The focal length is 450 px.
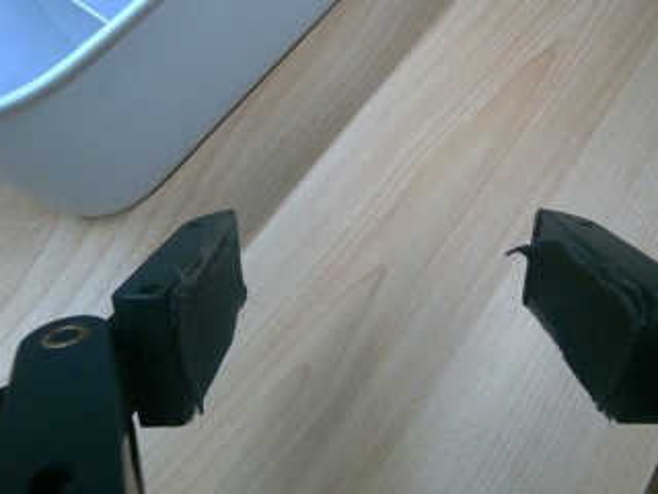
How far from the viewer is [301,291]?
177 mm

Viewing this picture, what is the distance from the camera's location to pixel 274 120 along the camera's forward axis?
20.0 cm

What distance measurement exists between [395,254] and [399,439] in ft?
0.230

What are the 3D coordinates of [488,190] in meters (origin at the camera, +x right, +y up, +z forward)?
(0.069, 0.025, 0.190)

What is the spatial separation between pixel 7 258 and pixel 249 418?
115 mm

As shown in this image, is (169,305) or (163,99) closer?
(169,305)

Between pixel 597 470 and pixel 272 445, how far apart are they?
0.390 feet

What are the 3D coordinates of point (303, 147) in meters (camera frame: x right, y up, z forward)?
(-0.011, 0.044, 0.196)

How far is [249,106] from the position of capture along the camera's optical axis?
0.202 m

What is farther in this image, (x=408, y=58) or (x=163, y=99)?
(x=408, y=58)

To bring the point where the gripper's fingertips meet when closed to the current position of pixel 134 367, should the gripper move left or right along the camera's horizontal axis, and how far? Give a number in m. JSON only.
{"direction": "left", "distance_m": 0.042}

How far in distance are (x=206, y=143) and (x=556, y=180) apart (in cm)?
15.4

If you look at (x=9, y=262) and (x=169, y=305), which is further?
(x=9, y=262)

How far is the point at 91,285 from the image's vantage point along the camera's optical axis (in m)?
0.178

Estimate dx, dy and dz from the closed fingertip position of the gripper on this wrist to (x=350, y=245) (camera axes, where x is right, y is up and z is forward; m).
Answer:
(-0.002, -0.004, 0.075)

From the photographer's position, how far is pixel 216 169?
7.59 inches

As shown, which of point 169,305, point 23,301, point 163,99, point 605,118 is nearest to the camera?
point 169,305

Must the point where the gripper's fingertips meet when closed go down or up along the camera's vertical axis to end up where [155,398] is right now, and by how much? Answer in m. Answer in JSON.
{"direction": "down", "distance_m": 0.029}

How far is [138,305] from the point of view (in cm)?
7.0

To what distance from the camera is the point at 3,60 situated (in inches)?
7.50

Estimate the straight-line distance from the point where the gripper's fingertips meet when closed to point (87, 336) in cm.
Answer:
6.3

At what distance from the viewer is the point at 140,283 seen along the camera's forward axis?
7.4 cm

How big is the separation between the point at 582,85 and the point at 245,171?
16.5 centimetres

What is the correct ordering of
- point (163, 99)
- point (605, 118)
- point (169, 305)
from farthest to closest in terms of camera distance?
1. point (605, 118)
2. point (163, 99)
3. point (169, 305)

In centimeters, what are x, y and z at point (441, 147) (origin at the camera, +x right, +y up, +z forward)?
(5.0, 4.5, 19.7)

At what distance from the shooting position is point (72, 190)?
6.12 inches

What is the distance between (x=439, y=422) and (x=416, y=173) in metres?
0.101
